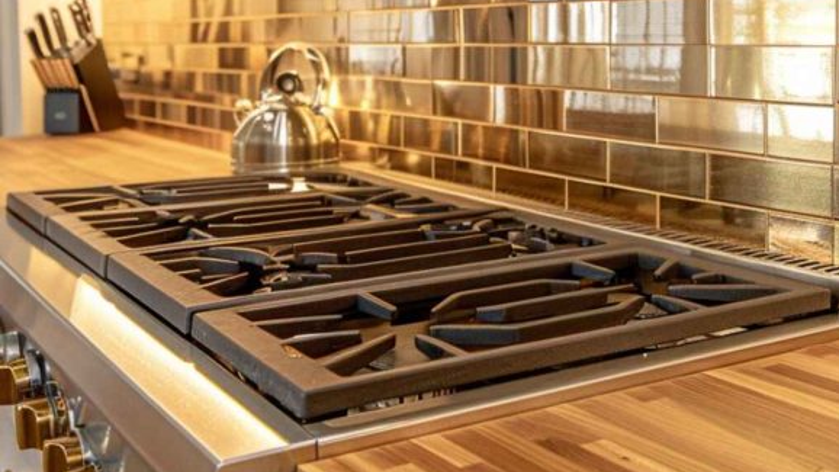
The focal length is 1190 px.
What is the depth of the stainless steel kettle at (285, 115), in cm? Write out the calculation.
Endpoints: (285, 43), (285, 171)
Physical size: about 21.9 cm
Size in the image = 171 - 43 = 128 px
Distance from the camera = focal length * physical size / size in the image = 1190 * 21.9 / 128 = 203.6 cm
